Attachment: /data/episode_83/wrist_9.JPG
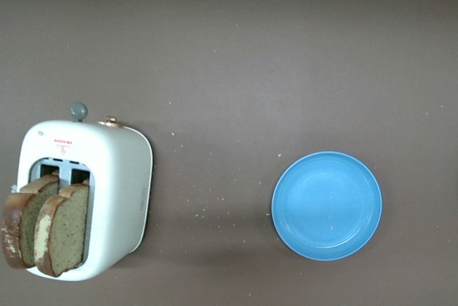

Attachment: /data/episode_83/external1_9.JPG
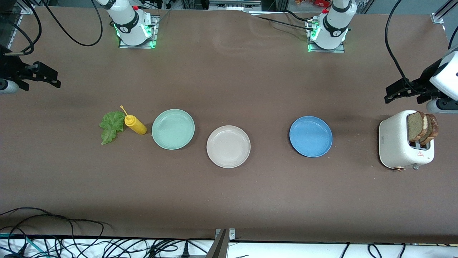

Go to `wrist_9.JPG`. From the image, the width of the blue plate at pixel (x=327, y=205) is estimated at 7.9 in.
